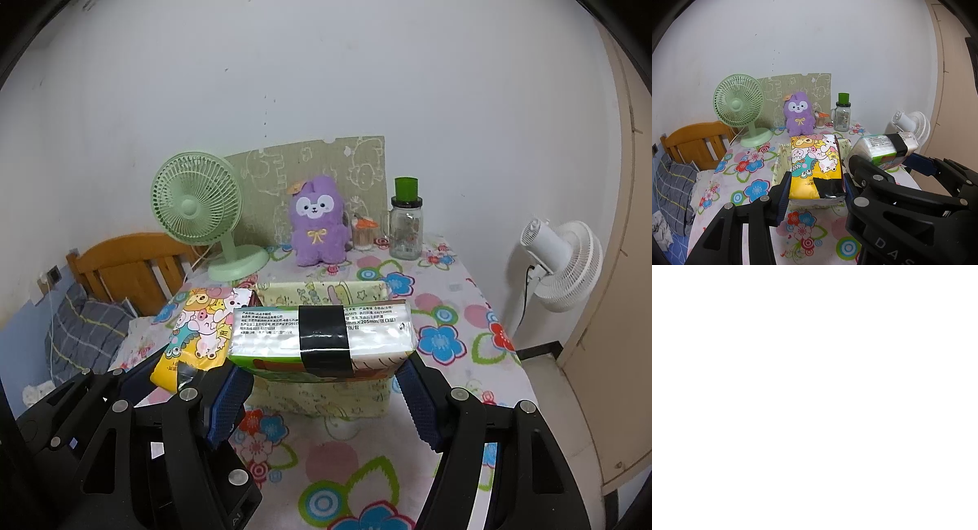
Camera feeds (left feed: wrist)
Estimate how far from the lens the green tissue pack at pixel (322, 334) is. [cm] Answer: 8.9 cm
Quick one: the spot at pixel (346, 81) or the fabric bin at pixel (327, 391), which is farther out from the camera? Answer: The spot at pixel (346, 81)
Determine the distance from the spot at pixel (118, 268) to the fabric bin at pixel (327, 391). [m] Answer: 1.039 m
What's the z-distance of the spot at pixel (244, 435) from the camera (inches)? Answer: 10.2 in
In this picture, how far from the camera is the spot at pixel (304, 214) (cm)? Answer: 57.5 cm
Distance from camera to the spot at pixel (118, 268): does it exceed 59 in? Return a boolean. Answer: False
